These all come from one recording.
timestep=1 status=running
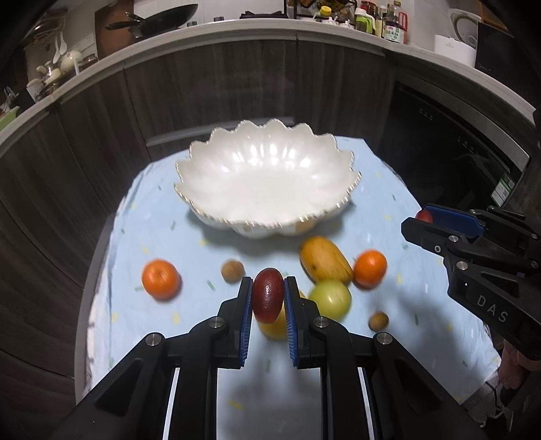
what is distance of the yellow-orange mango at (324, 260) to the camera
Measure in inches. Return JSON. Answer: {"value_in": 9.0}
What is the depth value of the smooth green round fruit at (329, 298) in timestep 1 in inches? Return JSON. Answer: {"value_in": 7.4}
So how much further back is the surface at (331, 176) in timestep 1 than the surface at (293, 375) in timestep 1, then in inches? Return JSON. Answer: {"value_in": 6.4}
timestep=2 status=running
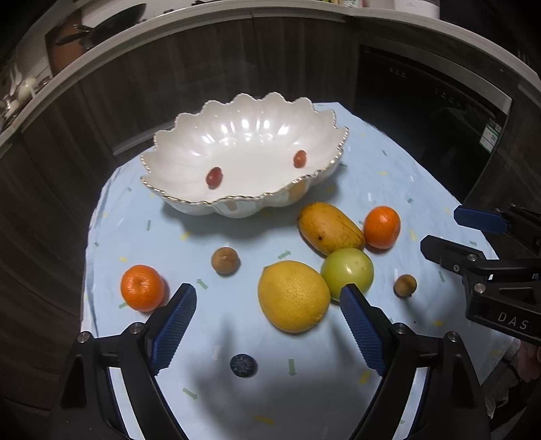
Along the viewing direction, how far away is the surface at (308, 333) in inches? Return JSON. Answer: {"value_in": 6.4}
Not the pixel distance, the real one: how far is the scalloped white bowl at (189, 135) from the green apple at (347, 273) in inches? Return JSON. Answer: {"value_in": 12.7}
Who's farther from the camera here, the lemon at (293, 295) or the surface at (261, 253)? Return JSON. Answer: {"value": "surface at (261, 253)"}
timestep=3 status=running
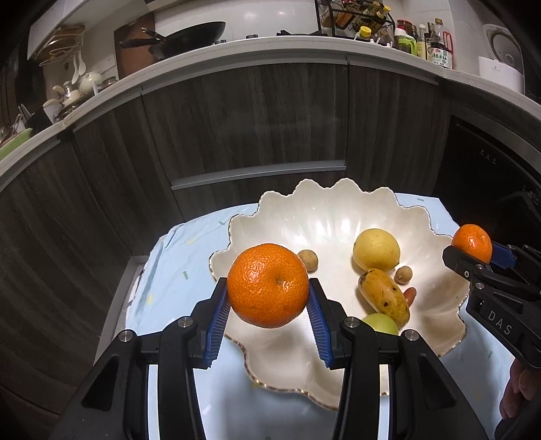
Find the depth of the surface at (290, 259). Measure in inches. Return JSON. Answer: {"value_in": 4.2}
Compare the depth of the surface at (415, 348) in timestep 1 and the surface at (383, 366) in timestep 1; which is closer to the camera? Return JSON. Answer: {"value": "surface at (383, 366) in timestep 1"}
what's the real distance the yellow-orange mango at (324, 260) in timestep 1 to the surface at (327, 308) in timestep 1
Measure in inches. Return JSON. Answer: {"value_in": 2.3}
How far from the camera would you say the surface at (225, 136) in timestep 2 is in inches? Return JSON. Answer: {"value_in": 13.4}
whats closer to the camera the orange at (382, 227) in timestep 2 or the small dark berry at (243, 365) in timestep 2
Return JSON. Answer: {"value": "small dark berry"}
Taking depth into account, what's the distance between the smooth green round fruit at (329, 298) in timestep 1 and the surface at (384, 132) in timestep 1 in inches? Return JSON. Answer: {"value_in": 32.9}
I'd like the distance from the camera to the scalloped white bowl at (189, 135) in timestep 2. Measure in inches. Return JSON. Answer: {"value_in": 12.3}
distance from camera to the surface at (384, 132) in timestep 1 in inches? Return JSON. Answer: {"value_in": 28.1}
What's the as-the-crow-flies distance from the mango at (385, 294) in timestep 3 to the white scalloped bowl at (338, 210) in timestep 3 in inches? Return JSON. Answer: {"value_in": 5.9}
